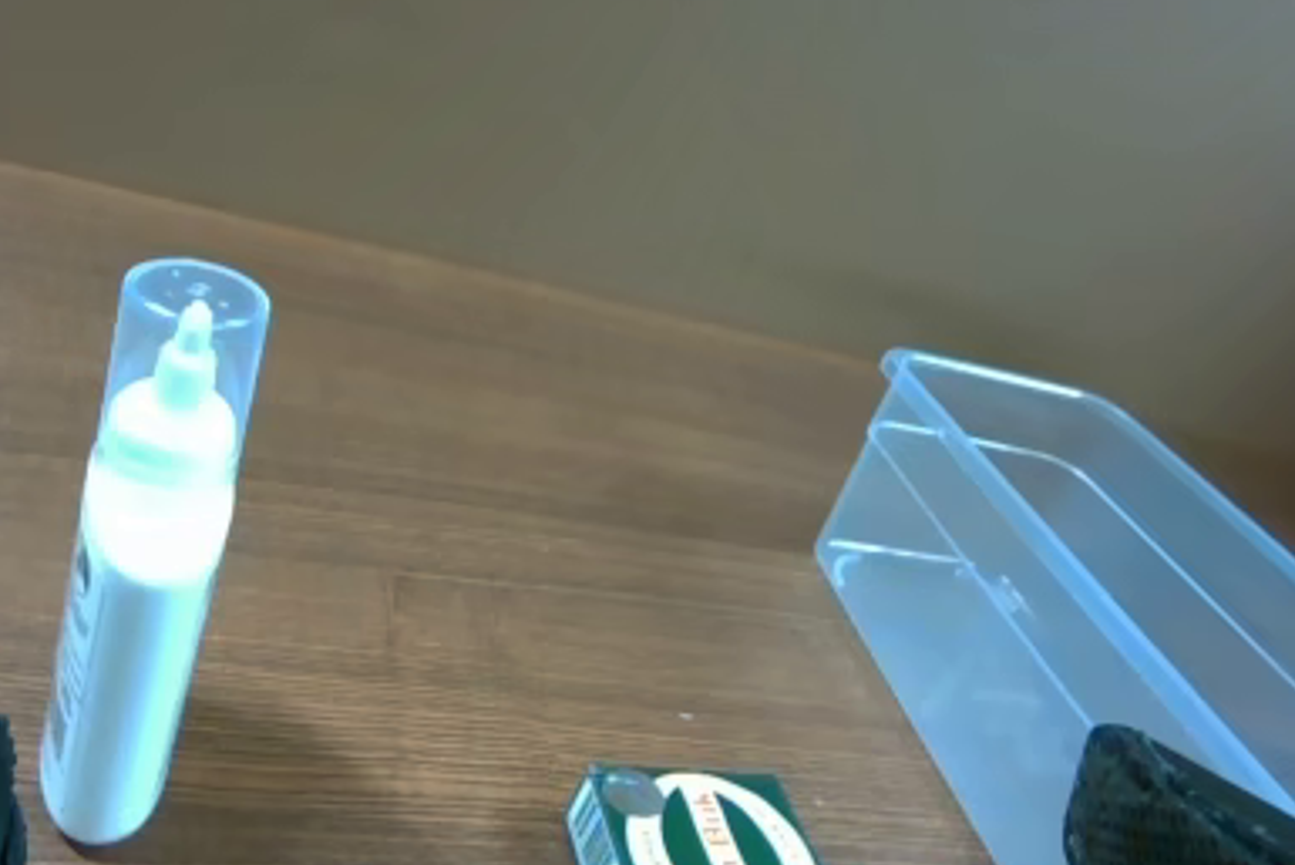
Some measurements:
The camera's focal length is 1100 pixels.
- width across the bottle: 2.8 centimeters
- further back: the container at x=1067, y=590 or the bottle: the container
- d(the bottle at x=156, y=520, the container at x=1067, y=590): 28.0 centimeters
